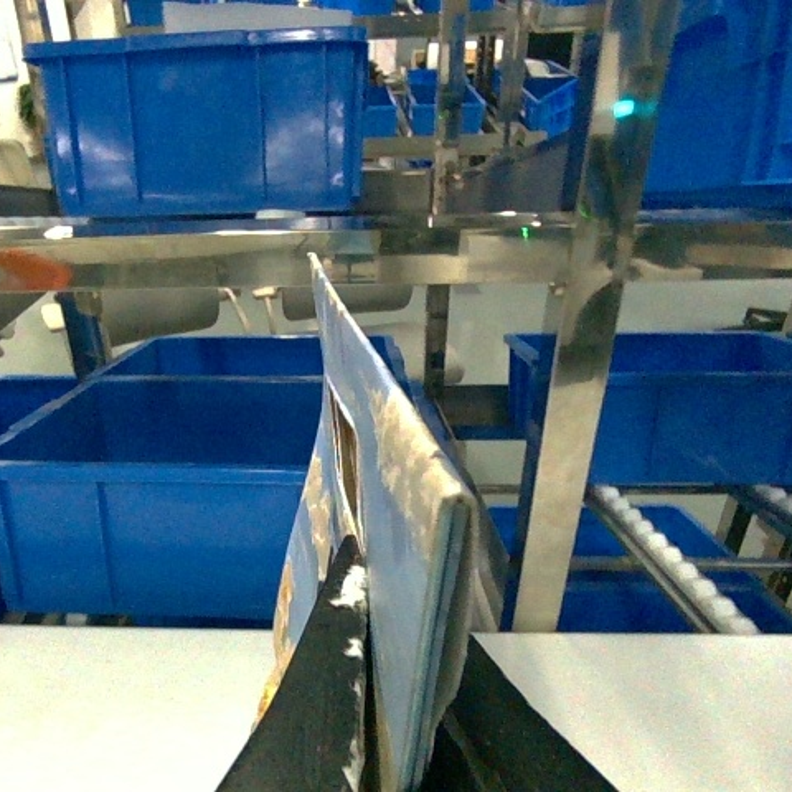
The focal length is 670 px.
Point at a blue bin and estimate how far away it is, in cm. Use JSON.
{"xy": [233, 122], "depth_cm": 67.4}
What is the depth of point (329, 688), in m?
0.068
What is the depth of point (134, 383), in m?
0.947
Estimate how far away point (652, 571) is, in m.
0.777
